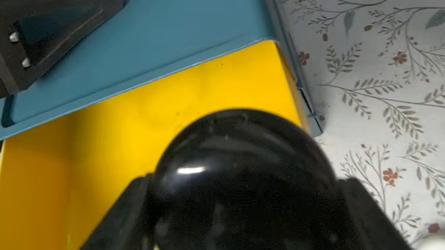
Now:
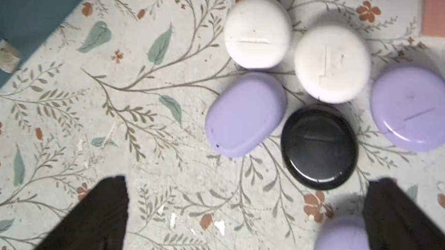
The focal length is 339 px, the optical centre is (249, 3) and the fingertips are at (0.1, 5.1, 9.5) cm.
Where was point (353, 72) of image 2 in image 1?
out of view
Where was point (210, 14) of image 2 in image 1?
[400, 225]
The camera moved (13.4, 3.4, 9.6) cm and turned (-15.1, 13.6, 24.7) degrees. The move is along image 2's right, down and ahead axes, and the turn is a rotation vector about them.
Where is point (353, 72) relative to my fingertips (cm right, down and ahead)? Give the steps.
Same point in image 1: out of view, so can't triangulate
Estimated depth ~ 21.3 cm
Right of the camera ~ 6.5 cm
Down from the camera ~ 4.1 cm
From the fingertips = (right, down, depth) - fingertips = (6.5, 4.1, 21.3) - (0.1, 5.1, 9.5) = (6.4, -1.0, 11.8) cm
Between the fingers? no
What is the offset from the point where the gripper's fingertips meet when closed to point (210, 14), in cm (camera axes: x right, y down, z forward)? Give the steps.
Same point in image 1: (400, 225)
Lens distortion: small
Without the rotation = (400, 225) rotated by (15.1, -13.6, -24.7) degrees = (350, 53)
Shift in x = 350 - 210 = 140 px
Pixels from centre = 350 - 249 = 101 px
Depth = (focal length * move right - pixels from centre * move ahead) / shift = (339 * 13.4 - 101 * 9.6) / 140 = (4542.6 - 969.6) / 140 = 3573 / 140 = 25.5 cm
Right of the camera = (x - centre x) * depth / focal length = (210 - 249) * 25.5 / 339 = -2.9 cm
Down from the camera = (y - centre y) * depth / focal length = (14 - 3) * 25.5 / 339 = 0.8 cm
From the fingertips = (right, down, depth) - fingertips = (-2.9, 0.8, 25.5) - (0.1, 5.1, 9.5) = (-3.0, -4.3, 16.0) cm
Between the fingers? no
